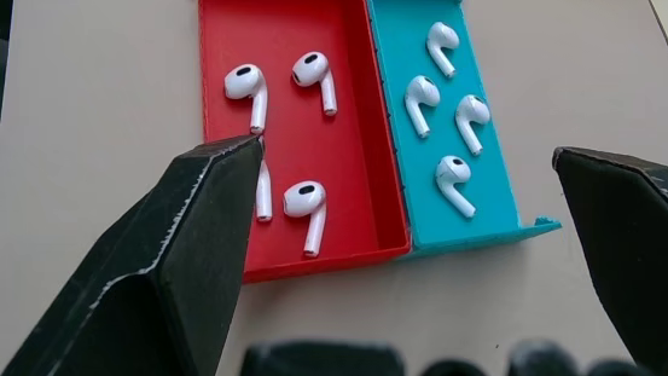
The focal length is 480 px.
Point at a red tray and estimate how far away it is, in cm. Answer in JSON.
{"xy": [278, 1], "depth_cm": 24.2}
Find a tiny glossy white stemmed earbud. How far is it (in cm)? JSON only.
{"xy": [419, 92], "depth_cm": 23.6}
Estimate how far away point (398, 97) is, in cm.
24.1
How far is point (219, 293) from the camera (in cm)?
7.6
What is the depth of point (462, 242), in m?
0.192
